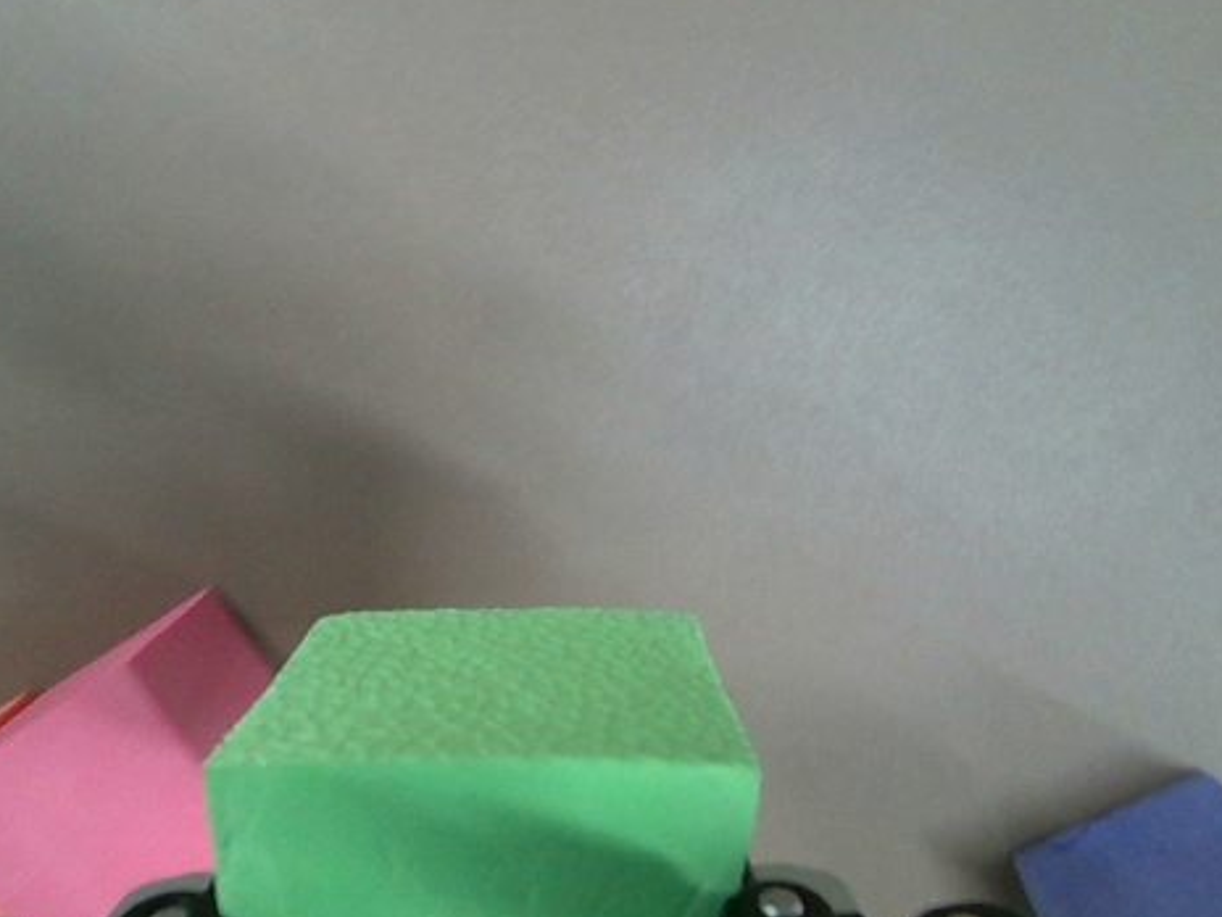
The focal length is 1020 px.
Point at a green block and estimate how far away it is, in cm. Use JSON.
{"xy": [483, 812], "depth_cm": 11.1}
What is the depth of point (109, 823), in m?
0.226
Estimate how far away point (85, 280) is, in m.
0.266
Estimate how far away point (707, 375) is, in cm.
27.2
